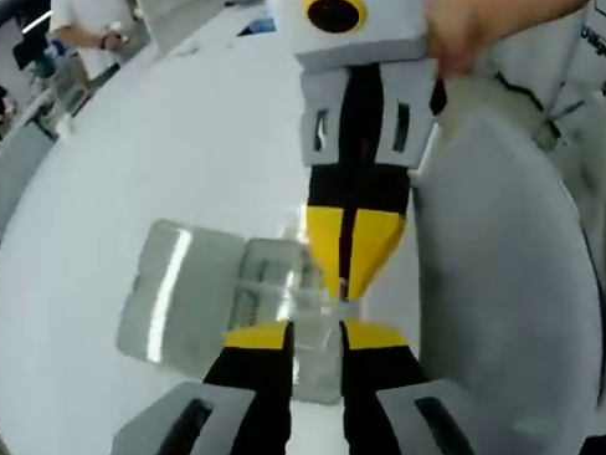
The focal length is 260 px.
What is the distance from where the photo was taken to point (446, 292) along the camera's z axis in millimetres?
276

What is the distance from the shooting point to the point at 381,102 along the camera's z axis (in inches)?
5.00

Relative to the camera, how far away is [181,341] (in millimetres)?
238

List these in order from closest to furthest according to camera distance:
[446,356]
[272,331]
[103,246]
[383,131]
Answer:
[272,331]
[383,131]
[446,356]
[103,246]

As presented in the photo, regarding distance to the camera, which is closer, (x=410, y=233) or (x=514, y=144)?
(x=514, y=144)

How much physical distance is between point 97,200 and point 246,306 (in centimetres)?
42.1

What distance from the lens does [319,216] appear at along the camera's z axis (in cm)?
13.3

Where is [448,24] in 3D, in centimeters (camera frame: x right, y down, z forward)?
(10.2, -14.0, 12.2)

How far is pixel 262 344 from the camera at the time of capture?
8.6cm

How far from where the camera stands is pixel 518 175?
0.652 feet

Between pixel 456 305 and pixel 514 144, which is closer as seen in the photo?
pixel 514 144

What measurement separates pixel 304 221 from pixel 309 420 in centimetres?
24.5

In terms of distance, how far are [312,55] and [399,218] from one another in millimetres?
95

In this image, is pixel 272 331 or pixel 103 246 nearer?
pixel 272 331

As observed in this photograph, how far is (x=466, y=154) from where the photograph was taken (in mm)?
259

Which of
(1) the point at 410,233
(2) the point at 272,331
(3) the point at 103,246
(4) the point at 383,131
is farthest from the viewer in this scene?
(3) the point at 103,246

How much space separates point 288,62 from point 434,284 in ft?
2.00

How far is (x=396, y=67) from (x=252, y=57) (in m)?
0.69

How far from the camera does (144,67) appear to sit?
2.607ft

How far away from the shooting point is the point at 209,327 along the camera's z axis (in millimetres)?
250

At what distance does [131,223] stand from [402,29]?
460 mm

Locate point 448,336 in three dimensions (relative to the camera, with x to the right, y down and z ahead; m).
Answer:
(0.162, 0.125, 0.247)

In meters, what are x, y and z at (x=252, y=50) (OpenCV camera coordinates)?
(-0.159, -0.539, 0.668)
